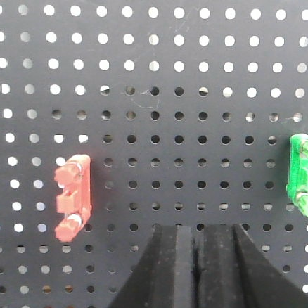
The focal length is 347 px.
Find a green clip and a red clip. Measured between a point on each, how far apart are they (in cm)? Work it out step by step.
Green clip: at (306, 176), depth: about 21.0 cm
Red clip: at (72, 199), depth: about 20.5 cm
Offset across the image: about 13.9 cm
Depth offset = 21.0 - 20.5 = 0.5 cm
Distance = sqrt(offset across the image^2 + depth offset^2) = sqrt(13.9^2 + 0.5^2) = 13.9 cm
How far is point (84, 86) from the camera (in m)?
0.231
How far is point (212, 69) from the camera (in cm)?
23.1
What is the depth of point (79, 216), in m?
0.215
